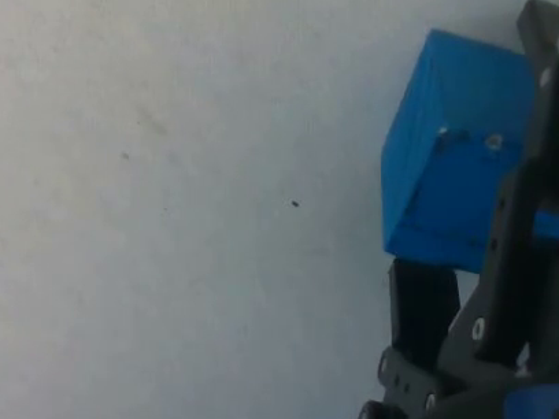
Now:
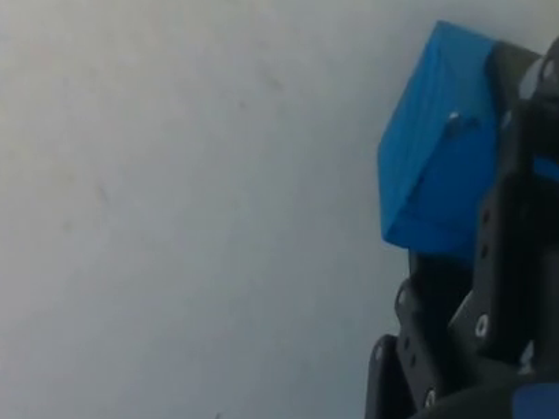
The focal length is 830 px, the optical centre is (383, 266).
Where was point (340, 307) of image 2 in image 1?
[270, 369]
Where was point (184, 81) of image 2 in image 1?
[48, 132]
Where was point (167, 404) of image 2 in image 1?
out of view
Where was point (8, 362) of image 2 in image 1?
out of view
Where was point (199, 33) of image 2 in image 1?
[56, 76]
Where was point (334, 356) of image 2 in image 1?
out of view
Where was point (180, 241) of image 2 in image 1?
[74, 311]
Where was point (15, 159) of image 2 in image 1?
out of view
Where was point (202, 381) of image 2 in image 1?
out of view
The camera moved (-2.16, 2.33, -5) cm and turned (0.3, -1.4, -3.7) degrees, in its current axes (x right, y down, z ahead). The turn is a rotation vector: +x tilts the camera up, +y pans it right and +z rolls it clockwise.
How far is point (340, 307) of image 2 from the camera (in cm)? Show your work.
Match in image 1: (270, 369)
Lens distortion: small
Corrected for the turn = (270, 369) rotated by (-0.3, 1.4, 3.7) degrees = (284, 366)
Shift in y = 366 - 307 = 59 px
Pixels from centre = 366 - 266 = 100 px
Depth = (focal length · move down - pixels from centre · move ahead) / shift = (830 · 2.33 - 100 · (-5)) / 59 = (1933.9 - (-500)) / 59 = 2433.9 / 59 = 41.3 cm
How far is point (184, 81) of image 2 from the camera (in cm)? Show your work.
Match in image 1: (48, 132)
Lens distortion: small
Corrected for the turn = (48, 132) rotated by (-0.3, 1.4, 3.7) degrees = (81, 117)
Shift in x = 81 - 184 = -103 px
Pixels from centre = 81 - 383 = -302 px
Depth = (focal length · move right - pixels from centre · move ahead) / shift = (830 · (-2.16) - (-302) · (-5)) / (-103) = (-1792.8 - 1510) / (-103) = -3302.8 / (-103) = 32.1 cm
